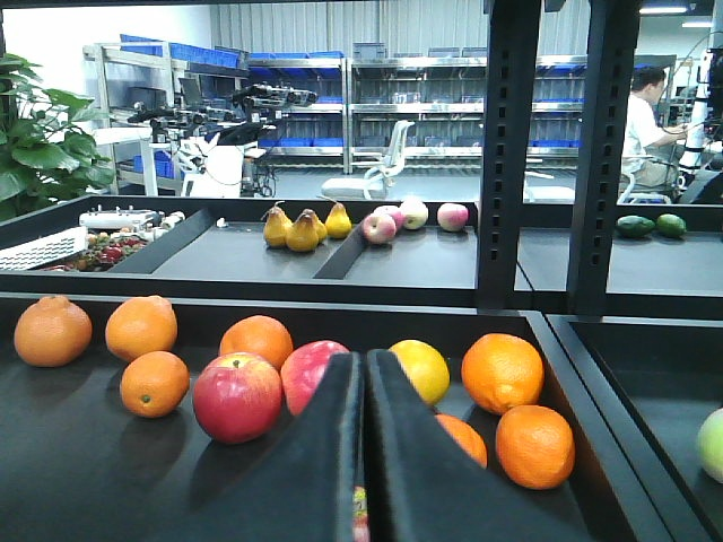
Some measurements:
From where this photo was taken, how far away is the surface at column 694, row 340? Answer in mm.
Depth: 741 mm.
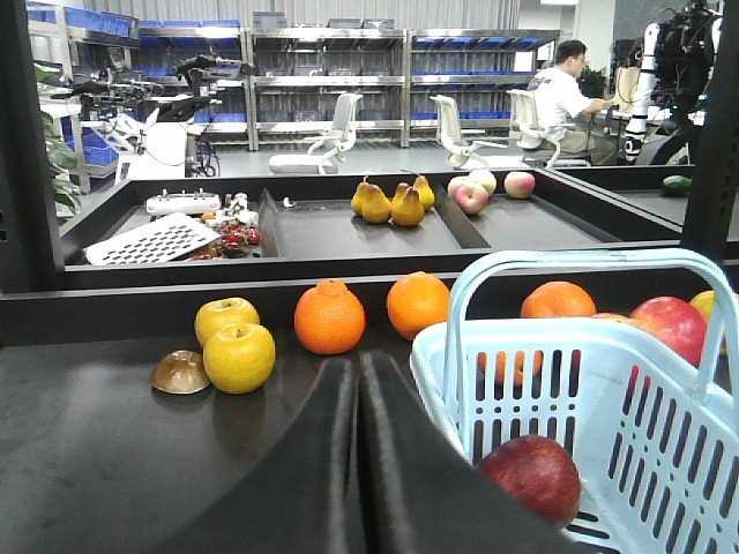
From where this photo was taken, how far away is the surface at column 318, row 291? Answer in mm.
Depth: 731 mm.
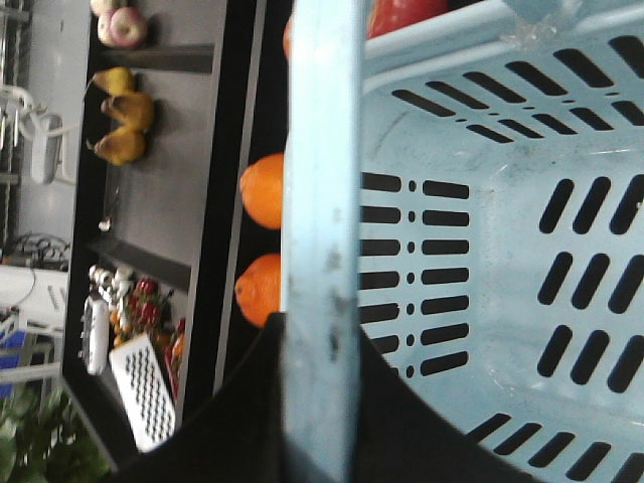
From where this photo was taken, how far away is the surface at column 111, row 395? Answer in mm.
Depth: 1183 mm.
